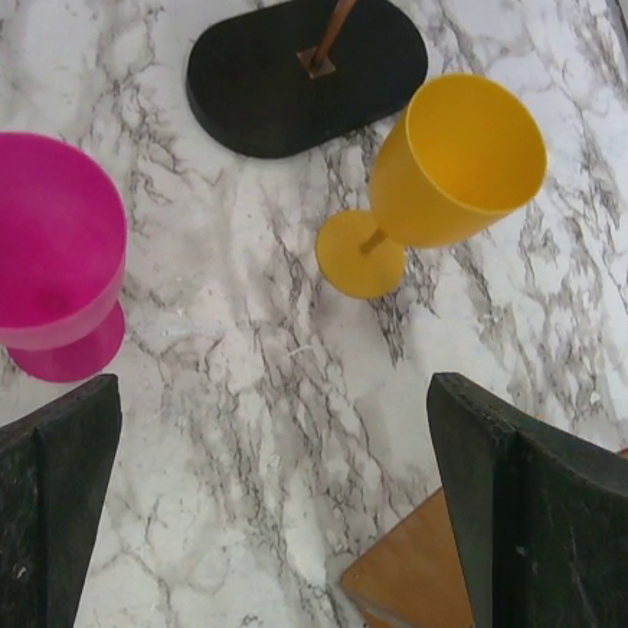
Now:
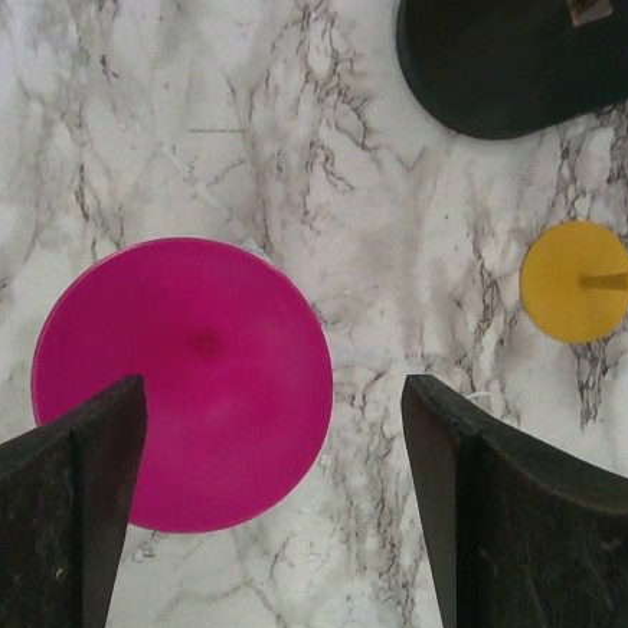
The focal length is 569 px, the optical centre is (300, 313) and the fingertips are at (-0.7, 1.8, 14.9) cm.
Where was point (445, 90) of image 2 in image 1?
[229, 125]
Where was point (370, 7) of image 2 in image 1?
[165, 79]
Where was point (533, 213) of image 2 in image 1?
[315, 207]
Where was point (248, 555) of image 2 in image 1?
[122, 522]
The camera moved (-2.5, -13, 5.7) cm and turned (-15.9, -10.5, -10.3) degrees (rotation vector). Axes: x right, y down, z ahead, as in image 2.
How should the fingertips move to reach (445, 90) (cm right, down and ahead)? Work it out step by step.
Match in image 1: (229, 125)
Lens distortion: small
Corrected for the turn = (229, 125) rotated by (15.9, 10.5, 10.3) degrees = (387, -74)
Parallax in y = -74 - 90 = -164 px
Pixels from centre = -74 - 313 = -387 px
Depth = (focal length × move down - pixels from centre × move ahead) / parallax = (569 × (-13) - (-387) × 5.7) / (-164) = (-7397 - (-2205.9)) / (-164) = -5191.1 / (-164) = 31.7 cm
Right of the camera = (x - centre x) × depth / focal length = (445 - 300) × 31.7 / 569 = 8.1 cm
Down from the camera = (y - centre y) × depth / focal length = (90 - 313) × 31.7 / 569 = -12.4 cm
From the fingertips = (right, down, depth) - fingertips = (8.1, -12.4, 31.7) - (-0.7, 1.8, 14.9) = (8.8, -14.2, 16.8) cm
If I closed now, would that point be between the fingertips? no
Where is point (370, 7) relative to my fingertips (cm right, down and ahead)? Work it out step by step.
Match in image 1: (165, 79)
Lens distortion: small
Corrected for the turn = (165, 79) rotated by (15.9, 10.5, 10.3) degrees = (324, -142)
Parallax in y = -142 - 7 = -149 px
Pixels from centre = -142 - 313 = -455 px
Depth = (focal length × move down - pixels from centre × move ahead) / parallax = (569 × (-13) - (-455) × 5.7) / (-149) = (-7397 - (-2593.5)) / (-149) = -4803.5 / (-149) = 32.2 cm
Right of the camera = (x - centre x) × depth / focal length = (370 - 300) × 32.2 / 569 = 4.0 cm
Down from the camera = (y - centre y) × depth / focal length = (7 - 313) × 32.2 / 569 = -17.3 cm
From the fingertips = (right, down, depth) - fingertips = (4.0, -17.3, 32.2) - (-0.7, 1.8, 14.9) = (4.7, -19.1, 17.3) cm
If I closed now, would that point be between the fingertips? no
